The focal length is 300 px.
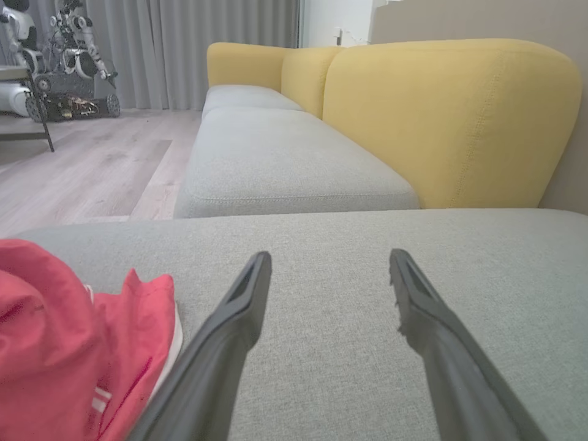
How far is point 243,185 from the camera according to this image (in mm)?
636

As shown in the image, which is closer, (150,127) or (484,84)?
(484,84)

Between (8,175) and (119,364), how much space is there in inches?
73.32

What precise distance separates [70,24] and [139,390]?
11.326 ft

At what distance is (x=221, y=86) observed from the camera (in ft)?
8.411

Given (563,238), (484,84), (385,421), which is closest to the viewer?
(385,421)

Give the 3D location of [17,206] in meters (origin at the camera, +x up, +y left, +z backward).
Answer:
(0.054, 1.086, -1.257)

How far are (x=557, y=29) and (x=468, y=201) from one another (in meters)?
0.513

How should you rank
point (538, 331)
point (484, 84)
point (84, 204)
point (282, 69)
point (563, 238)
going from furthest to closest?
point (282, 69), point (84, 204), point (484, 84), point (563, 238), point (538, 331)

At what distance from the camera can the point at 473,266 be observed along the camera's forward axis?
0.331 metres

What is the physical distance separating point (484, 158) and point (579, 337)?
0.475 metres

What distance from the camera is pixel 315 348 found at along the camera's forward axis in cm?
23.5

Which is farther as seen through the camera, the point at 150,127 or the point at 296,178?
the point at 150,127

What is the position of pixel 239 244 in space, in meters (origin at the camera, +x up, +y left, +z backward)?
(-0.029, 0.065, -0.375)

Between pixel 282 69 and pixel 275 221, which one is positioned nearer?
pixel 275 221

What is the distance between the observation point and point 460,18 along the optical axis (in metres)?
1.013

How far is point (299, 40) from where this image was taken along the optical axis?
3248 millimetres

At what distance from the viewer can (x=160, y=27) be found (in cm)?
309.4

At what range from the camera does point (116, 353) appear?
210 millimetres

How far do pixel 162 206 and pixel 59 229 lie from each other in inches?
35.65

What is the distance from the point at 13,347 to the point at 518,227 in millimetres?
582

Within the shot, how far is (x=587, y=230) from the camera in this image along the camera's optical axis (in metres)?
0.458

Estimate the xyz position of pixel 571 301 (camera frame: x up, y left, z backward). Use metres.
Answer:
(-0.087, -0.302, -0.283)
